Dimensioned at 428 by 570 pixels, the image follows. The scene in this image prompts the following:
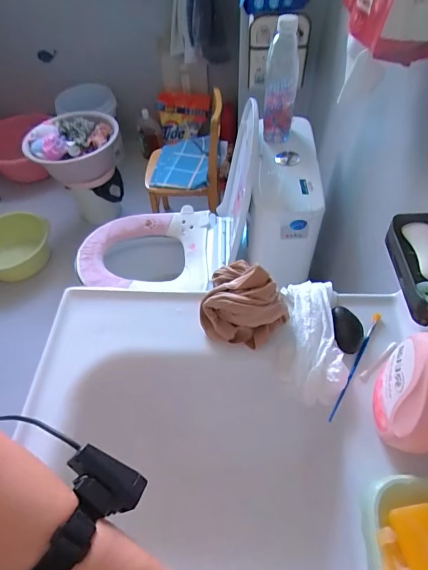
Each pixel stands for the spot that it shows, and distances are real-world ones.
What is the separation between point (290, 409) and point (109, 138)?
1.432 m

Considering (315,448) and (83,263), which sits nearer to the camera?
(315,448)

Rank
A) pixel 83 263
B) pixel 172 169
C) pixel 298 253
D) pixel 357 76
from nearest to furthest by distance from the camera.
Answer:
pixel 357 76
pixel 298 253
pixel 83 263
pixel 172 169

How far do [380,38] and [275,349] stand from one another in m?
0.392

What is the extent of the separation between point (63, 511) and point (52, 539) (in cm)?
1.8

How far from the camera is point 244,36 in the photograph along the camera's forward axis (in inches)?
48.14

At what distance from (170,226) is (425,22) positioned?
924 millimetres

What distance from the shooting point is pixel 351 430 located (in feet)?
1.388

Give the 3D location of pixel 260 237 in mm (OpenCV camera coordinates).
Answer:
(106, -109, 828)

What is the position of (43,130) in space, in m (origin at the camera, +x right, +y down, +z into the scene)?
(-0.789, -0.717, 1.685)

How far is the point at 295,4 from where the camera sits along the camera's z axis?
1044 millimetres

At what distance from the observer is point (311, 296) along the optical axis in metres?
0.481

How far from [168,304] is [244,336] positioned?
0.120 meters

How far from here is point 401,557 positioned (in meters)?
0.321

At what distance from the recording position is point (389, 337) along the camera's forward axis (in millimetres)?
473

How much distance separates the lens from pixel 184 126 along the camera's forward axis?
81.29 inches

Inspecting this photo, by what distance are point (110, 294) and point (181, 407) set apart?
18.6cm

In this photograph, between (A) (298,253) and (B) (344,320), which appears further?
(A) (298,253)

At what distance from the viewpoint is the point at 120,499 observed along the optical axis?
31.5 cm

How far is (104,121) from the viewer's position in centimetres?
162.3

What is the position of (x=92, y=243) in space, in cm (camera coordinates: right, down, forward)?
(-40.8, -14.0, 122.0)

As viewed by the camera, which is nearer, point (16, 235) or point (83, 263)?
point (83, 263)

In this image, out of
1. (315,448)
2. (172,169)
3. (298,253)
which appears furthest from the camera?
(172,169)
